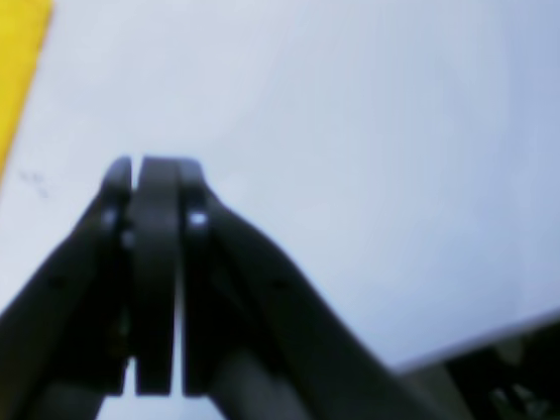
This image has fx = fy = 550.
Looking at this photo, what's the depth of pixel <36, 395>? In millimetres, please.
Close to 59 mm.
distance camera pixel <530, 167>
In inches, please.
It's about 12.1 in away.
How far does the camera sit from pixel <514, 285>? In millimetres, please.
266 mm from the camera.
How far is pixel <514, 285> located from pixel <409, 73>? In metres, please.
The distance is about 0.126 m.
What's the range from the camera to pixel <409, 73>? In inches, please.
About 12.7 in.
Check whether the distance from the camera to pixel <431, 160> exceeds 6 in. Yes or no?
yes
